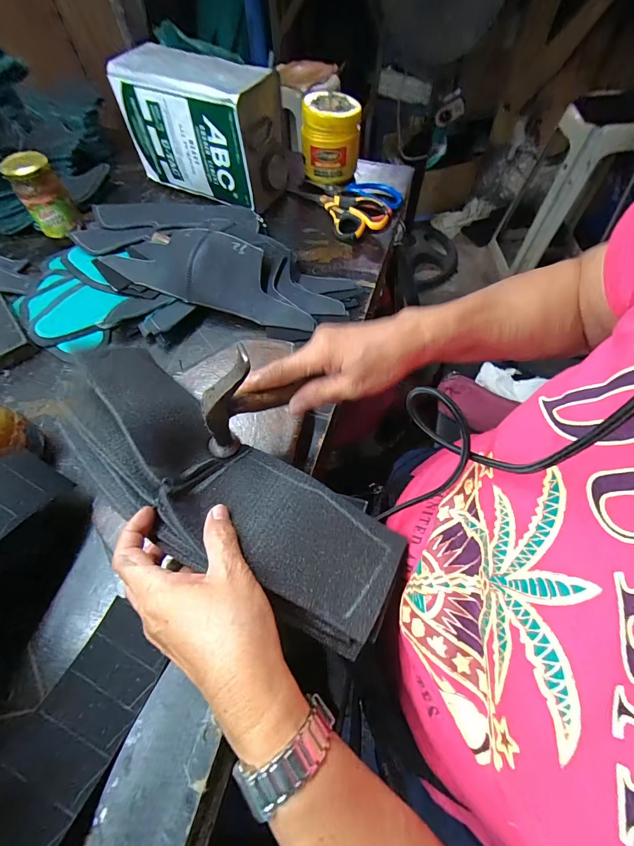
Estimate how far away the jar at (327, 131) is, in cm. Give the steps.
Endpoints: (333, 91), (326, 186)
Actual size ~ 15.8 cm
Size in the image = sqrt((333 - 326)**2 + (186 - 91)**2) = 95 px
Focal length ~ 360 px
Distance from the camera = focal length * actual size / size in the image = 360 * 15.8 / 95 = 59.9 cm
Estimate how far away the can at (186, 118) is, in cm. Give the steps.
Endpoints: (109, 84), (280, 84)
Actual size ~ 27.2 cm
Size in the image = 280 - 109 = 171 px
Distance from the camera = focal length * actual size / size in the image = 360 * 27.2 / 171 = 57.3 cm
